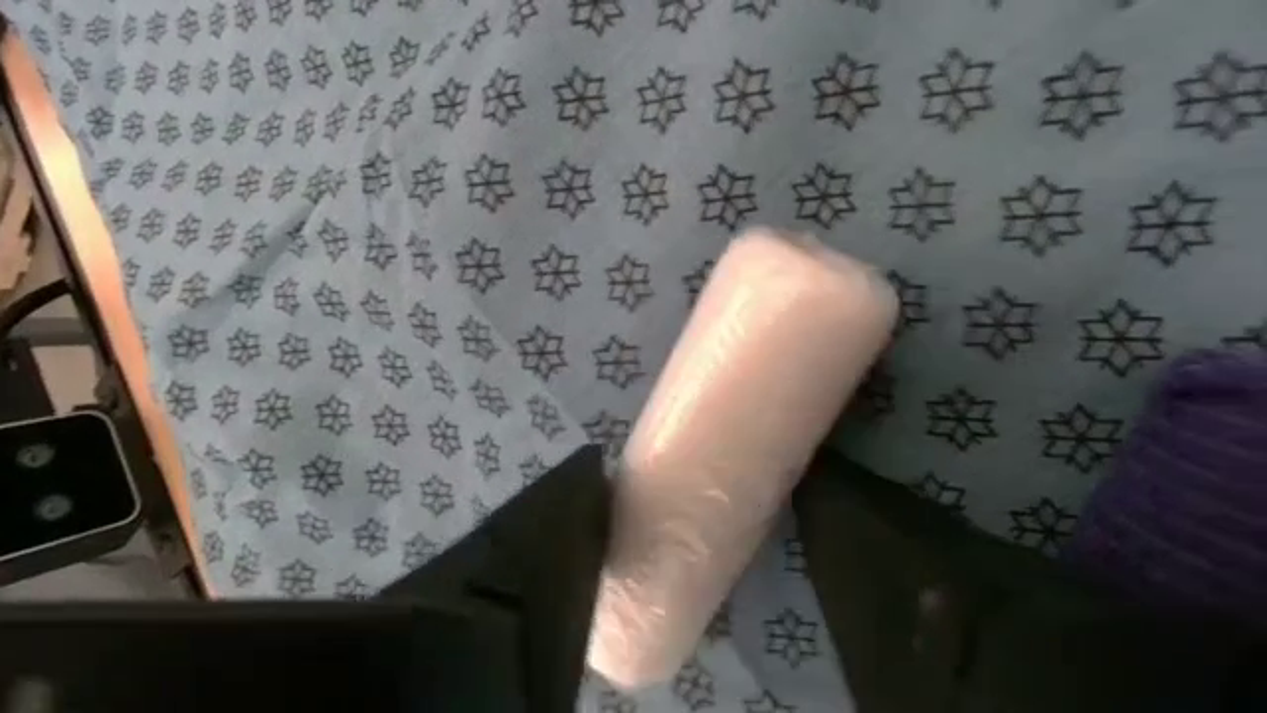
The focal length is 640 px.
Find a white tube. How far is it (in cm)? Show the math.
Location: (737, 428)
Edge pixels: (641, 413), (784, 502)
Span in the image = sqrt((784 - 641)**2 + (502 - 413)**2) = 168 px
Physical span ~ 2.3 cm
Depth = focal length * physical span / span in the image = 640 * 2.3 / 168 = 8.8 cm
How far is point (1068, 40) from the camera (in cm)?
8.0
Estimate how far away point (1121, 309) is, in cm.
8.1
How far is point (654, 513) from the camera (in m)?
0.09
